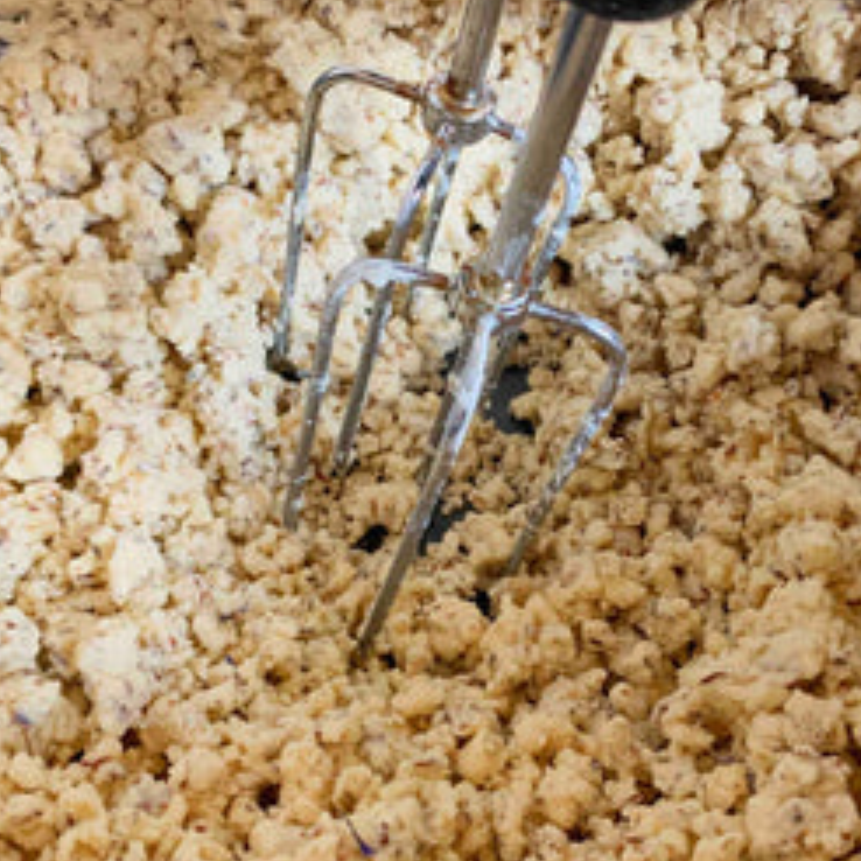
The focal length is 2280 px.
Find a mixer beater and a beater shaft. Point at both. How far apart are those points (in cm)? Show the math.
Mixer beater: at (488, 274), depth ≈ 45.3 cm
Beater shaft: at (512, 309), depth ≈ 45.6 cm
Offset across the image ≈ 0.8 cm
Depth offset = 45.6 − 45.3 = 0.3 cm
Straight-line distance = √(offset across the image² + depth offset²) = √(0.8² + 0.3²) = 0.9 cm
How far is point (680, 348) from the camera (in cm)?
53.8
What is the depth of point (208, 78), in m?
0.546
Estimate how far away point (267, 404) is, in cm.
53.3
